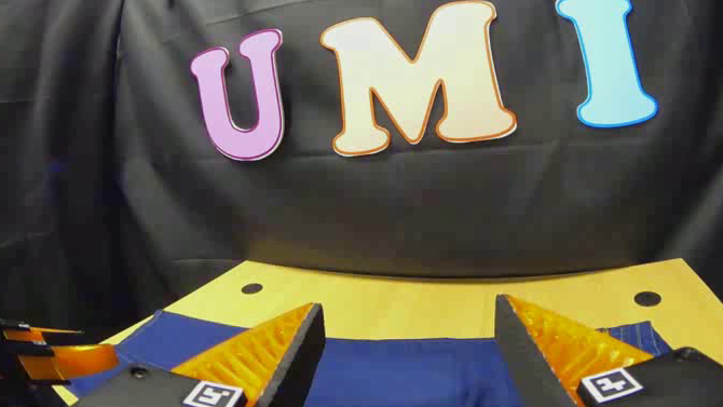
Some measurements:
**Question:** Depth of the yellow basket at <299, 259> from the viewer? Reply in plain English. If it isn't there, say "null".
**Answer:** null

**Question:** Compared with pixel <486, 36>, is pixel <119, 207> closer to the camera?
**Answer:** no

**Question:** From this vantage point, how far off is pixel <528, 266>? Reply in plain English.
**Answer:** Estimated at 636 mm.

**Question:** What's the depth to the jeans at <405, 405>? Reply in plain English. If it isn't there, say "null".
**Answer:** The camera is 378 mm from the jeans at <405, 405>.

